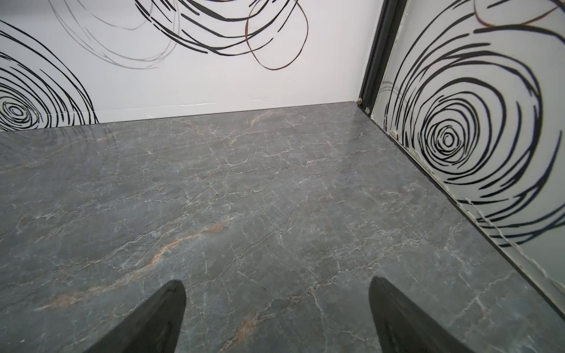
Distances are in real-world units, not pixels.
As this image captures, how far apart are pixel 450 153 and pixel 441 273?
0.662 ft

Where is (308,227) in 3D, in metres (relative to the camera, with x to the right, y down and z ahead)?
(0.036, 0.055, 0.223)

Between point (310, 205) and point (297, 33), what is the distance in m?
0.331

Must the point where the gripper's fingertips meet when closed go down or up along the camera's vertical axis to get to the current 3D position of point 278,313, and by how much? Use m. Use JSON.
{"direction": "down", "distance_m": 0.058}

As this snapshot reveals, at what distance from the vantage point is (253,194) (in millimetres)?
260

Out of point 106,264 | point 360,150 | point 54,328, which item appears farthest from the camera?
point 360,150

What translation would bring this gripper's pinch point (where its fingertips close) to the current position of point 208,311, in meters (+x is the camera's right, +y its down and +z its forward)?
(-0.056, 0.058, 0.074)

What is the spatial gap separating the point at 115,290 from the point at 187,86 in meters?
0.370

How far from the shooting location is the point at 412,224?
224 mm

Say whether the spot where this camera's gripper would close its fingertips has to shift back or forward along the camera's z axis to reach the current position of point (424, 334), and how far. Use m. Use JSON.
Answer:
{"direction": "back", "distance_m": 0.033}

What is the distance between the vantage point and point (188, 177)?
11.23 inches

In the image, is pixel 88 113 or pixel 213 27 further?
pixel 88 113

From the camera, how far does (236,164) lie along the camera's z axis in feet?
0.993

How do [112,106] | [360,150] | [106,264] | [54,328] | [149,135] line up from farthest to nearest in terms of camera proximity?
[112,106] > [149,135] > [360,150] > [106,264] > [54,328]

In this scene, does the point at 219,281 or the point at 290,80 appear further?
the point at 290,80

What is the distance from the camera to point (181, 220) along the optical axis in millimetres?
234

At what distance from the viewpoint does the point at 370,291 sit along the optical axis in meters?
0.095

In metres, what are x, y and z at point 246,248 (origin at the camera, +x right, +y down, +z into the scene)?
(-0.031, 0.072, 0.208)

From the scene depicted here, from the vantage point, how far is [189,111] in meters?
0.450

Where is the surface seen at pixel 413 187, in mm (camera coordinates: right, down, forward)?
(182, 16, 261)

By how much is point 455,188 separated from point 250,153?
0.319 meters

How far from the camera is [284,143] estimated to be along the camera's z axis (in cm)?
34.1

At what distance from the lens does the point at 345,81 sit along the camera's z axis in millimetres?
457

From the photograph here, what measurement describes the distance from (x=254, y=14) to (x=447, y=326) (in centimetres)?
47.7

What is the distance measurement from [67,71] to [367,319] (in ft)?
2.001

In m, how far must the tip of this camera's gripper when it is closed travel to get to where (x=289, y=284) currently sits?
0.099

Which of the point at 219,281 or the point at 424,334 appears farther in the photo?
the point at 219,281
